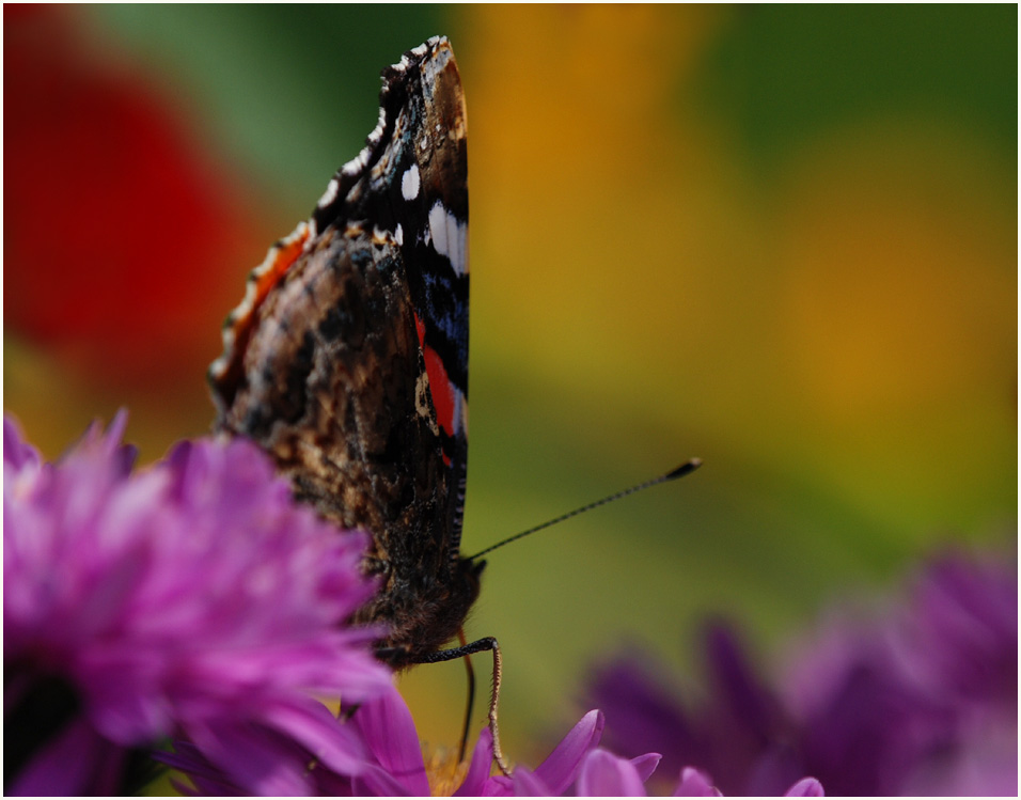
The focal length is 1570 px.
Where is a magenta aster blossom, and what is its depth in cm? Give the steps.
Location: (410, 770)
Opposite edges: (165, 759), (816, 781)
Apparent span = sqrt((816 - 165)^2 + (781 - 759)^2) = 651 px
Actual span: about 3.5 cm
Depth = focal length * actual span / apparent span = 1570 * 3.5 / 651 = 8.4 cm
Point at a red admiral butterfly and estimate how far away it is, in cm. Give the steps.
Location: (380, 363)
Opposite edges: (386, 69), (503, 769)
Apparent span = sqrt((503 - 386)^2 + (769 - 69)^2) = 710 px
Actual span: about 4.5 cm
Depth = focal length * actual span / apparent span = 1570 * 4.5 / 710 = 10.0 cm
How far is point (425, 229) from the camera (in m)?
0.101
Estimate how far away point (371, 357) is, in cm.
10.0
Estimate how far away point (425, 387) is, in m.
0.101
